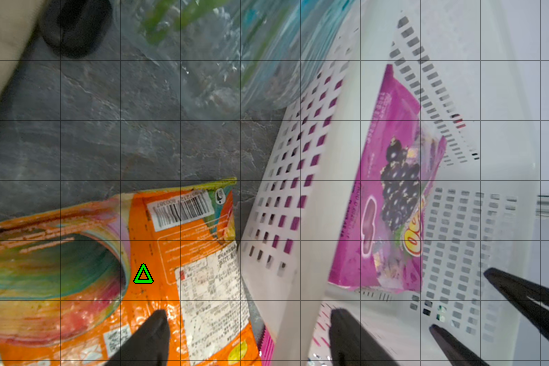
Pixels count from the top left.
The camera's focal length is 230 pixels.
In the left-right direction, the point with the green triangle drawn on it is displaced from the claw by 53 millimetres left.
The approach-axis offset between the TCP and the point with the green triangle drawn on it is 27 millimetres.
